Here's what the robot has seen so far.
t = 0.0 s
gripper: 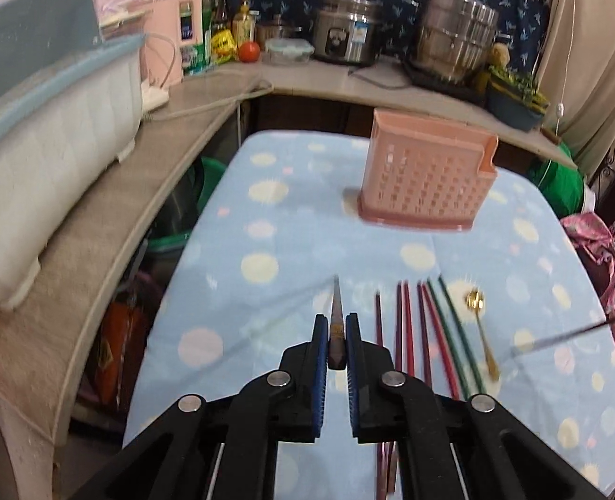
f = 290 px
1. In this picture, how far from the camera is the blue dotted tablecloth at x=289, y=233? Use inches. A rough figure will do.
15 inches
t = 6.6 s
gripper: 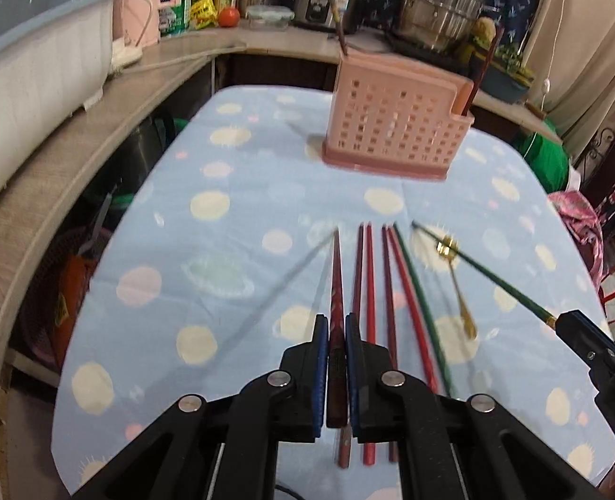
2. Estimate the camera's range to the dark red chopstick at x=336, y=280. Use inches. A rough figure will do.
10 inches
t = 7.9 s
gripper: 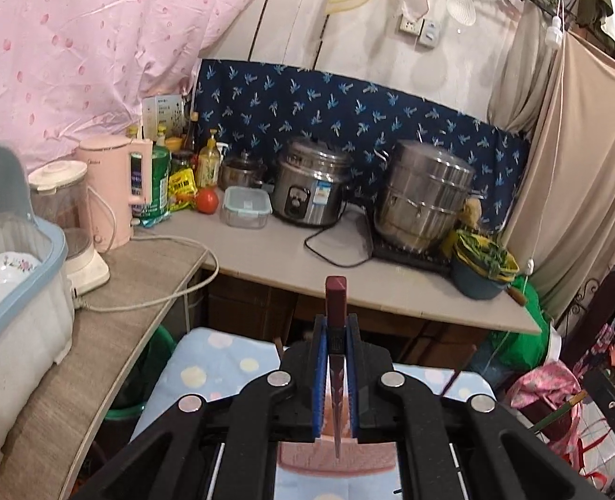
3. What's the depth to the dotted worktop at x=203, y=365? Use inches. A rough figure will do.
19 inches
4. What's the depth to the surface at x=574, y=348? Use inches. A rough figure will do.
36 inches
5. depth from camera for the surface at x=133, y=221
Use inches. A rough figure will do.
25 inches
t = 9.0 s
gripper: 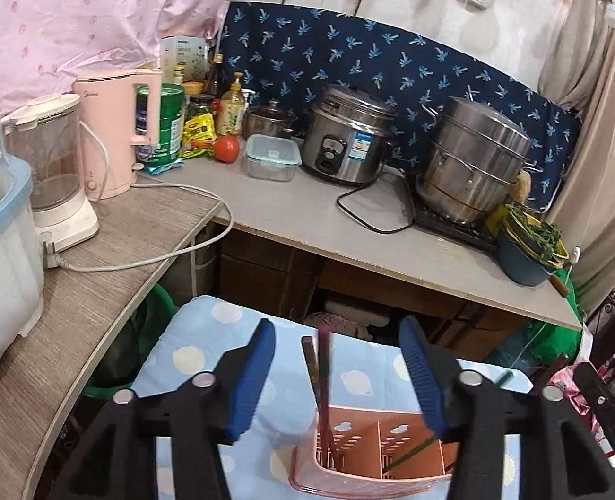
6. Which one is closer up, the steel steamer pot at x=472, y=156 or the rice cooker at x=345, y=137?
the steel steamer pot
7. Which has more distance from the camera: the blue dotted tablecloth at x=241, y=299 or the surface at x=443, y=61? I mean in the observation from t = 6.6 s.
the surface at x=443, y=61
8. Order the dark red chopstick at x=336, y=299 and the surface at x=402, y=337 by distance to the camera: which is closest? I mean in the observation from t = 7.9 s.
the dark red chopstick at x=336, y=299
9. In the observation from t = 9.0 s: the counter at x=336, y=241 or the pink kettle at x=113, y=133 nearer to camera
the pink kettle
